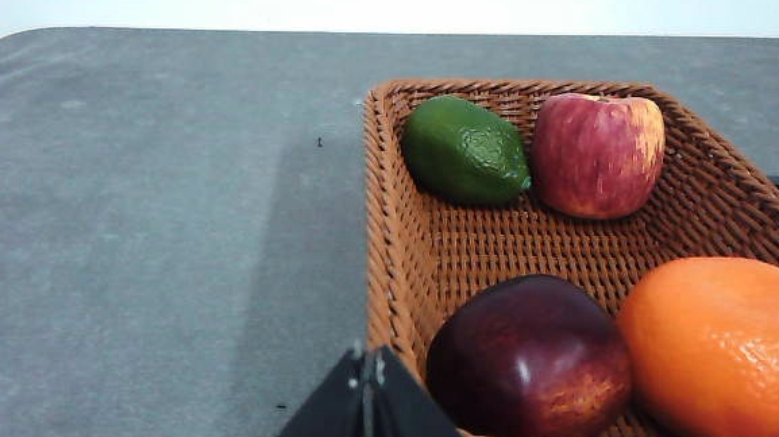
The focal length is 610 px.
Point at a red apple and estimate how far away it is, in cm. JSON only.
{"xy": [597, 154], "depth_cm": 32.6}
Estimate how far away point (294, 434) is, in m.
0.090
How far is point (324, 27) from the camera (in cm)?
70.2
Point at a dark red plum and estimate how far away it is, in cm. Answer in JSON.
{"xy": [529, 356], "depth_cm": 19.6}
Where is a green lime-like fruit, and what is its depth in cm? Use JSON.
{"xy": [465, 149], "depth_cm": 34.7}
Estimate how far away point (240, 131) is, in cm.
48.0
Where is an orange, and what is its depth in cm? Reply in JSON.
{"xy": [714, 344], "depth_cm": 20.5}
